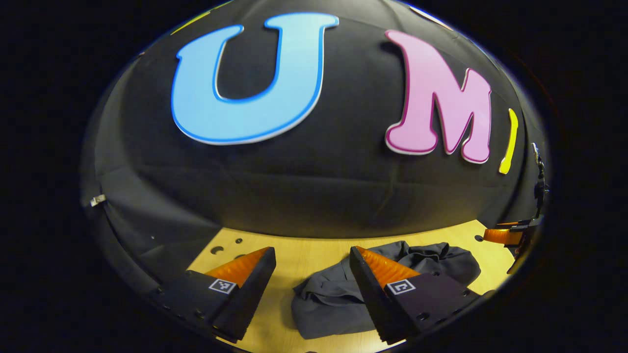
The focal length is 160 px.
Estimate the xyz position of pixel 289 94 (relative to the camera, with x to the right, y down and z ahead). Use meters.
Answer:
(-0.036, -0.146, 0.200)

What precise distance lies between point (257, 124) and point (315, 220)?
27.5 cm

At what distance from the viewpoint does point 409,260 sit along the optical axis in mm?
322

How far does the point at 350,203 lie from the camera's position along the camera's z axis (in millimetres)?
325

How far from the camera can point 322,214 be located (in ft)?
1.157

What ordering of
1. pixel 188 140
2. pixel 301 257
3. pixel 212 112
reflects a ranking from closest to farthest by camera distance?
pixel 212 112 → pixel 188 140 → pixel 301 257

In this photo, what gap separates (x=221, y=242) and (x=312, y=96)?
514 millimetres

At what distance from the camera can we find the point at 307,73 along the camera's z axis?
183 mm

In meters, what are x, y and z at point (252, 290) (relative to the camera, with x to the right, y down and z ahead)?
(-0.041, 0.083, 0.074)

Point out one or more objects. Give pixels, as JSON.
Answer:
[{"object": "garment", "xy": [338, 299]}]

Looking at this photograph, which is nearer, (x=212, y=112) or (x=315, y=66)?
(x=315, y=66)

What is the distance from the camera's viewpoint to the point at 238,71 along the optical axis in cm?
17.5

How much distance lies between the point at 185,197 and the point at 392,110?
21.47 inches

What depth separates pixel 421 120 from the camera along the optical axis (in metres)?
0.206

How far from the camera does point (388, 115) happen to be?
214 millimetres

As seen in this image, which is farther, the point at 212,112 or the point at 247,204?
the point at 247,204

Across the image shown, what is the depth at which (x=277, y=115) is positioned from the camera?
0.218 metres

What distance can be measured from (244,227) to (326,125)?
400 mm
